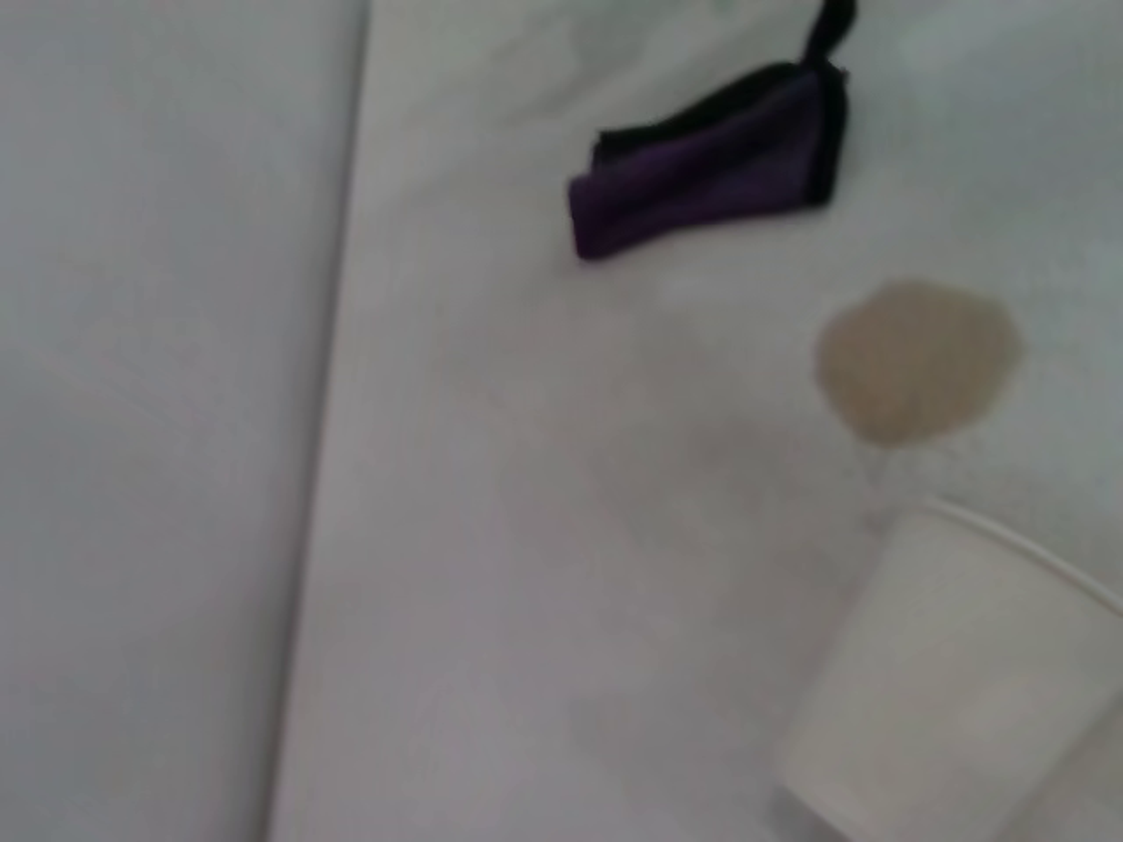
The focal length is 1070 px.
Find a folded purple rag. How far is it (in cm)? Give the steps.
Pixel: (711, 167)
Edge pixels: (576, 248), (846, 89)
Size in pixels = sqrt((846 - 576)^2 + (248 - 89)^2) = 313 px
Actual size ≈ 13.2 cm
Distance from the camera = focal length * actual size / size in pixels = 1070 * 13.2 / 313 = 45.1 cm
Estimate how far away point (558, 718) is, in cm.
41.8
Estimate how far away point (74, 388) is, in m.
0.45
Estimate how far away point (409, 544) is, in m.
0.50
